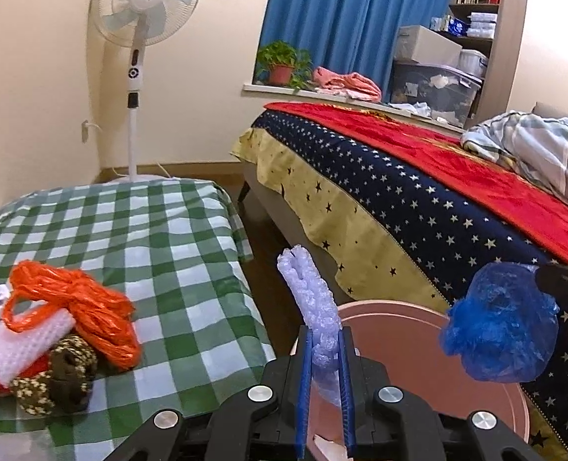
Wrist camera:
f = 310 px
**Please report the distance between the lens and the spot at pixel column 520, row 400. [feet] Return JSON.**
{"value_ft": 0.7}

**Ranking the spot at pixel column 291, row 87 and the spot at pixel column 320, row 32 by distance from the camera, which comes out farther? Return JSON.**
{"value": "spot at pixel column 320, row 32"}

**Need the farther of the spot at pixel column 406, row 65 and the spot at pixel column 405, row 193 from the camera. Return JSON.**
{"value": "spot at pixel column 406, row 65"}

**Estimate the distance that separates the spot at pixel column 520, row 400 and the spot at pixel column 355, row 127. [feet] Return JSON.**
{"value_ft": 1.9}

